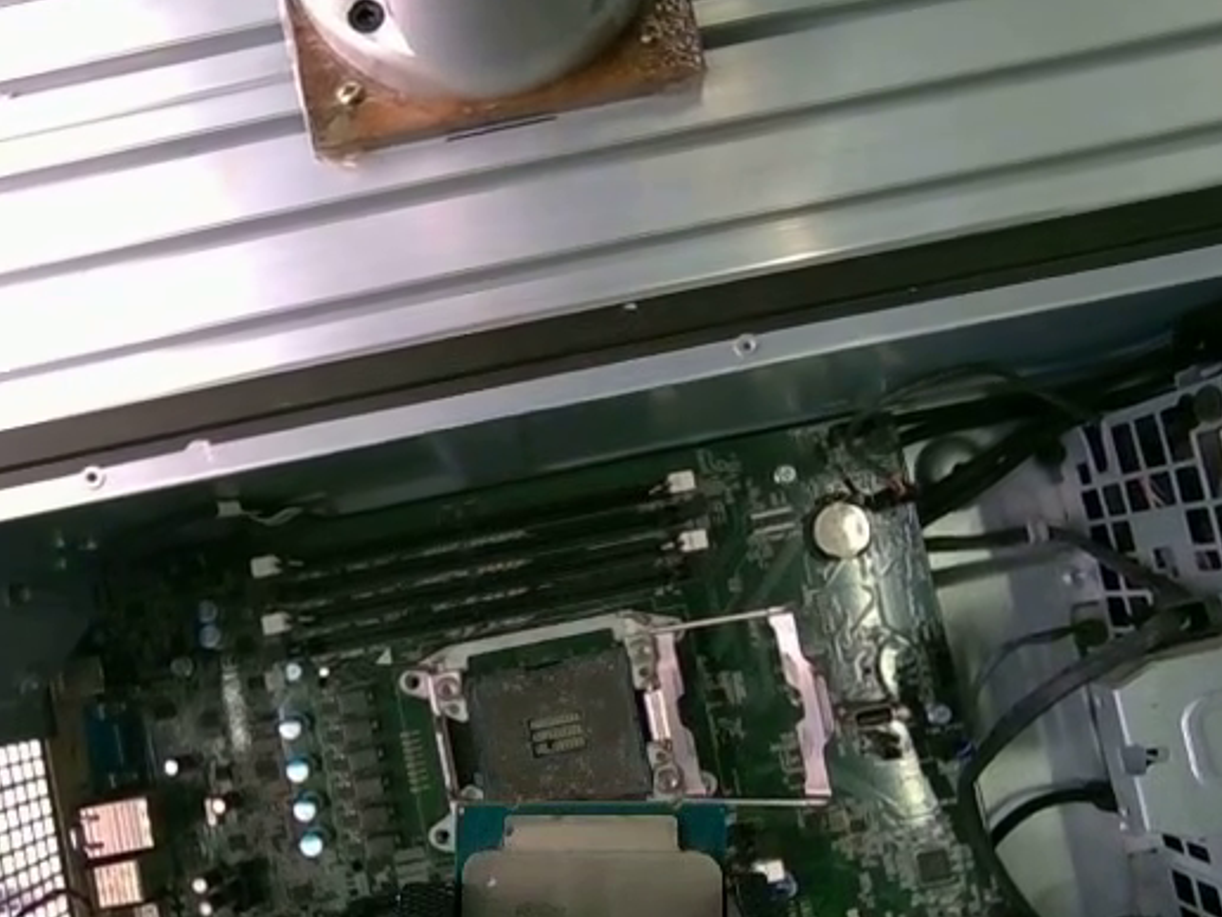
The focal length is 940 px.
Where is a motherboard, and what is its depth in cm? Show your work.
Pixel: (699, 624)
Endpoints: (86, 723), (957, 723)
Size in pixels = 957 − 86 = 871 px
True size ≈ 30.8 cm
Depth = focal length × true size ÷ size in pixels = 940 × 30.8 ÷ 871 = 33.2 cm
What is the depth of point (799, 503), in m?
0.34
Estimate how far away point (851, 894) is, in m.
0.33
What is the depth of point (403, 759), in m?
0.34
